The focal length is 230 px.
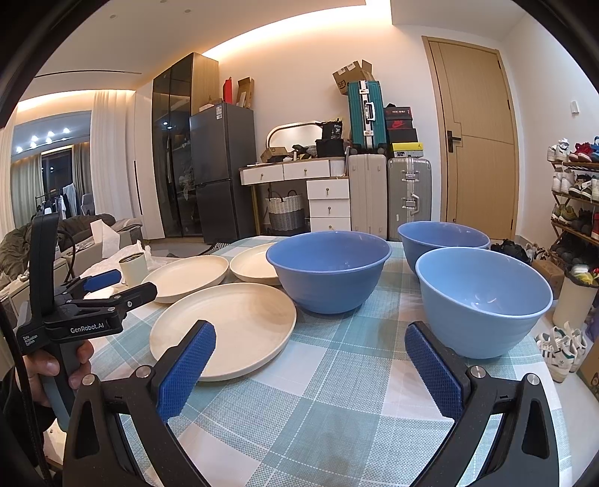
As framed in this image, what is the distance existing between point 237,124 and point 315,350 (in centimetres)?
256.1

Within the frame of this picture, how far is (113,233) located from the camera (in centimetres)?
100.6

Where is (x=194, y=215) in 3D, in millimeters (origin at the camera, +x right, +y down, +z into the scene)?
(-1511, -572, 2684)

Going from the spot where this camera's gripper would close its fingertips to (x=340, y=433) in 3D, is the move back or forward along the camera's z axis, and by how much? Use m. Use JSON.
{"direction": "forward", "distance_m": 0.033}

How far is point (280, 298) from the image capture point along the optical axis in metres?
0.346

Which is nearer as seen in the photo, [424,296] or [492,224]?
[424,296]

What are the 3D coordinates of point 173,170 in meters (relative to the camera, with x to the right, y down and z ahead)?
(-1.834, -1.194, 2.521)

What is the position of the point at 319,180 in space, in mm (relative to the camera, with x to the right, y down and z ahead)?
(82, -712, 1974)

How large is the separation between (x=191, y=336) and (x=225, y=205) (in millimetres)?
2482

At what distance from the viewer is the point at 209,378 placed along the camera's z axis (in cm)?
20.2

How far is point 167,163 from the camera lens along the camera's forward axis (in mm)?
2501

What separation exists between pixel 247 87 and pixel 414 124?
1998mm

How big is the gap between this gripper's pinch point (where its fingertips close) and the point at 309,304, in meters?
0.178

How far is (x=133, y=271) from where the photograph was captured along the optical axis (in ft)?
1.726

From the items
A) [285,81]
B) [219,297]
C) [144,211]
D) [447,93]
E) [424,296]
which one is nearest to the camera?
[424,296]

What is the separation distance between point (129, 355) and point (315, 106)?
2.601m

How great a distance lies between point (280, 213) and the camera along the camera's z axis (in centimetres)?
221.0

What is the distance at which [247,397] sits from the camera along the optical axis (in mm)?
204

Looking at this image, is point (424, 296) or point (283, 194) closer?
point (424, 296)

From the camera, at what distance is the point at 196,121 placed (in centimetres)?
202.5

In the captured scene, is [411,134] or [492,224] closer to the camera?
[411,134]

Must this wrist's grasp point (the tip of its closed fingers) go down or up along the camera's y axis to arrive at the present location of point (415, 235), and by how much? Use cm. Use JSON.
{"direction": "up", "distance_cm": 8.9}

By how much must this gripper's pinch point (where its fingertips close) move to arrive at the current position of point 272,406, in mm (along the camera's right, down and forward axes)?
(-39, 111, 65)

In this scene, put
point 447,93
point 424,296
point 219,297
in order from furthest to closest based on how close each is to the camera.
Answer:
point 447,93, point 219,297, point 424,296

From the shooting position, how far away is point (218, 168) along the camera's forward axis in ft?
7.125

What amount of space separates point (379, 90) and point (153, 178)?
10.117 ft

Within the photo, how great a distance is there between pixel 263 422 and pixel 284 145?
2.540 m
